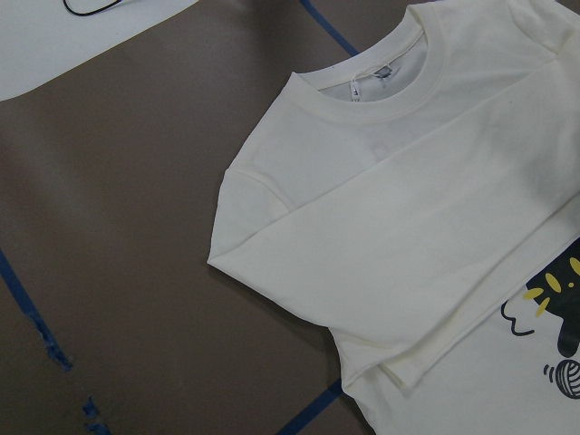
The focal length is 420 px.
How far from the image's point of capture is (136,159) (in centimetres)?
39.9

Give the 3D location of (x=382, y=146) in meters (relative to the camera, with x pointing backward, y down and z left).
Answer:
(-0.420, -0.073, -0.092)

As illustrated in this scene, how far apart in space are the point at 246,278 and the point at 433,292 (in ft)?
0.534

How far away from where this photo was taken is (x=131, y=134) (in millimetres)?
408

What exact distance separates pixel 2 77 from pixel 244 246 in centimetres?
43.0

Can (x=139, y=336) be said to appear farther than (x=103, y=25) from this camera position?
No

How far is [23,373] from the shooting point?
32.9 cm

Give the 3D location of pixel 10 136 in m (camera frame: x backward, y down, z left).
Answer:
(-0.399, -0.079, 0.266)

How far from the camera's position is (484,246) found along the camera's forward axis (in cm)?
38.5

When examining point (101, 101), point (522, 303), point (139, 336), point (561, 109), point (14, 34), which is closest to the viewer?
point (139, 336)

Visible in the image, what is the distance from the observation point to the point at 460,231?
39.0cm

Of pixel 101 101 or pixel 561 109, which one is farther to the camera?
pixel 561 109

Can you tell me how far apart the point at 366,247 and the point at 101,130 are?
0.904 feet

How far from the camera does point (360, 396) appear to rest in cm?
33.5

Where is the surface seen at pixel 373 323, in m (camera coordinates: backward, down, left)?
(-0.354, 0.087, -0.070)

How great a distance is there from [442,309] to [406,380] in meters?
0.068

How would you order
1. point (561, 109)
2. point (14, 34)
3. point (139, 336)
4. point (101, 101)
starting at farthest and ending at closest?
point (14, 34) → point (561, 109) → point (101, 101) → point (139, 336)

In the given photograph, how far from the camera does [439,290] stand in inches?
14.51

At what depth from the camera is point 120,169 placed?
0.394 metres

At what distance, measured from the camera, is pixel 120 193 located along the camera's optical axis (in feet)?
1.266

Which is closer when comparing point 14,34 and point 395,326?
point 395,326

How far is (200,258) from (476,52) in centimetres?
37.6
